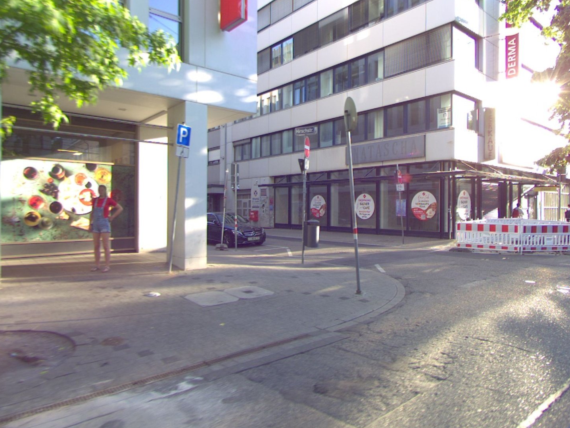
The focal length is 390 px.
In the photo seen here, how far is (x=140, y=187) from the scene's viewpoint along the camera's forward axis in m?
11.9

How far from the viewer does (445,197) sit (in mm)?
18549

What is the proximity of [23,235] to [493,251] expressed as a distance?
1469 cm

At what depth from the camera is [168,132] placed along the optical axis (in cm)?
975

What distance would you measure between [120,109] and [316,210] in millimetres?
16314

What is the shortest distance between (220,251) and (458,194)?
1198 centimetres

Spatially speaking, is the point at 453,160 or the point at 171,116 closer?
the point at 171,116

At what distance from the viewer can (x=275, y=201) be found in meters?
28.6

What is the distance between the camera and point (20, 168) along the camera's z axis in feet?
33.2

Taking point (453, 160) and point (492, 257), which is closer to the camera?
point (492, 257)

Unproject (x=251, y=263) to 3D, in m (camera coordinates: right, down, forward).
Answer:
(-0.87, 1.23, 10.28)

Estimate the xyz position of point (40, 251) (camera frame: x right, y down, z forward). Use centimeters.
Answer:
(-648, 94, 1043)

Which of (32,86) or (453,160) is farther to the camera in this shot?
(453,160)

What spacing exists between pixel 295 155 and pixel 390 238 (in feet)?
32.3

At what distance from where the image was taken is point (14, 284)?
709 centimetres

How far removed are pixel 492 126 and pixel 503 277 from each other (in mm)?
13455

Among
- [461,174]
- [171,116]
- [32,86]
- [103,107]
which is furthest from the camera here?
[461,174]

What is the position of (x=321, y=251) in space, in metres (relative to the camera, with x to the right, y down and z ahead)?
(1.31, 1.28, 14.03)

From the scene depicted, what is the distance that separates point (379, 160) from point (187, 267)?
14418mm

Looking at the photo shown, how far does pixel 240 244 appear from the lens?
1712 centimetres

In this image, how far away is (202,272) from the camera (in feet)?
28.8

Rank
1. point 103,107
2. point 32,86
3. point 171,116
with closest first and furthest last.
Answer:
point 32,86 → point 171,116 → point 103,107

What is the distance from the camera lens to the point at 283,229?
26.0 meters
